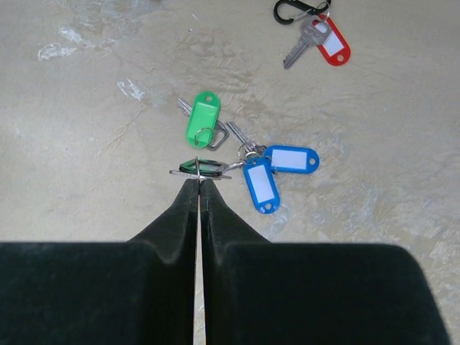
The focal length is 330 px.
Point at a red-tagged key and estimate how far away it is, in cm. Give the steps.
Pixel: (334, 48)
Edge pixels: (318, 48), (340, 33)
Size in pixels = sqrt((340 - 318)**2 + (48 - 33)**2) = 27 px
Real size ~ 2.3 cm
Depth = focal length * real size / size in pixels = 330 * 2.3 / 27 = 28.1 cm
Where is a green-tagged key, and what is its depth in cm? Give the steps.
Pixel: (206, 108)
Edge pixels: (196, 148), (210, 91)
Size in pixels = sqrt((210 - 196)**2 + (148 - 91)**2) = 59 px
Real size ~ 4.9 cm
Depth = focal length * real size / size in pixels = 330 * 4.9 / 59 = 27.4 cm
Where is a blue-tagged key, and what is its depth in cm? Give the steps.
Pixel: (288, 159)
Edge pixels: (264, 157), (319, 161)
Size in pixels = sqrt((319 - 264)**2 + (161 - 157)**2) = 55 px
Real size ~ 4.8 cm
Depth = focal length * real size / size in pixels = 330 * 4.8 / 55 = 28.8 cm
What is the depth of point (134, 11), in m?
0.28
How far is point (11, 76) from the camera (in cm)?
27.6
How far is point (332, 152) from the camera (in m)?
0.28
